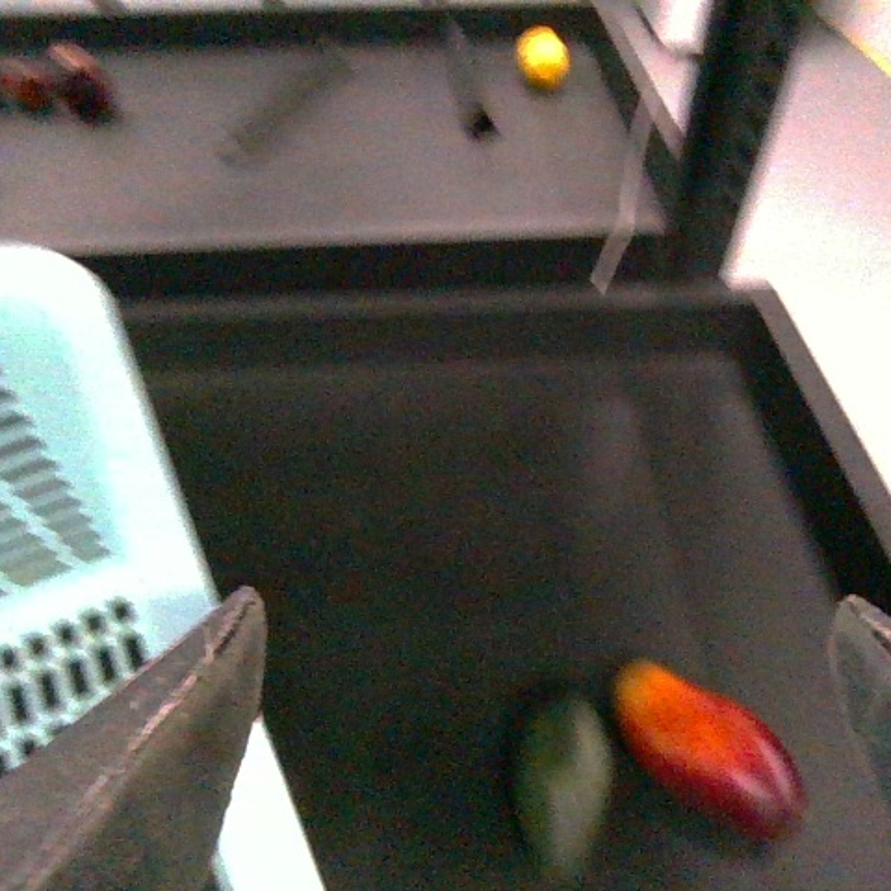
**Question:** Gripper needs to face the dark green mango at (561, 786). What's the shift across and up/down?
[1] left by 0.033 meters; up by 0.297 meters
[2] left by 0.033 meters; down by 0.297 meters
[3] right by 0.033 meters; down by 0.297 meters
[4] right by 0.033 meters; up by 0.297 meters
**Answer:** [3]

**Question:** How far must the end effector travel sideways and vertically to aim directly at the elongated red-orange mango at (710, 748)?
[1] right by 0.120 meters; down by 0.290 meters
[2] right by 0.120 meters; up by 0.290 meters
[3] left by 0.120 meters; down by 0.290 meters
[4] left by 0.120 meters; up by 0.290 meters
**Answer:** [1]

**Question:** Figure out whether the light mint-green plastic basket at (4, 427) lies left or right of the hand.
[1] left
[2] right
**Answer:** [1]

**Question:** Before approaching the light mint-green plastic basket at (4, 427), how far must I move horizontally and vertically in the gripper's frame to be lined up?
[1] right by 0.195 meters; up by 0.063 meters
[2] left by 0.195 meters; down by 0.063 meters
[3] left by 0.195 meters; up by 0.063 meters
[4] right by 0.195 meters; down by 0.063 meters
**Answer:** [2]

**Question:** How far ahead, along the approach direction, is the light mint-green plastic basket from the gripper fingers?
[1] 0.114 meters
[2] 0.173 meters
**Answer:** [2]

